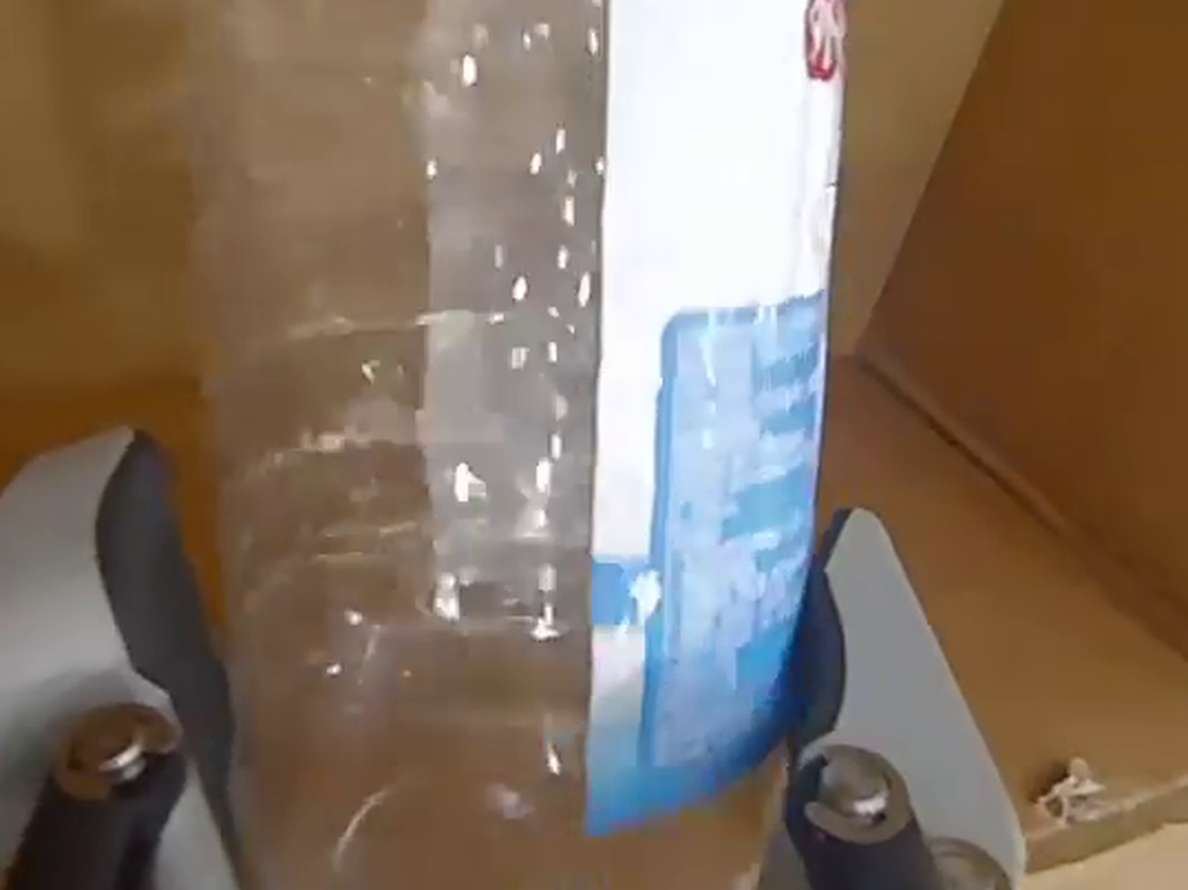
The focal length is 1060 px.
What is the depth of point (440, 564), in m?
0.09
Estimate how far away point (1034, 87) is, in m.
0.26
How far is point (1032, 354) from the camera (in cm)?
26.6
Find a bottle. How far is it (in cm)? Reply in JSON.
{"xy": [497, 12], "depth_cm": 7.8}
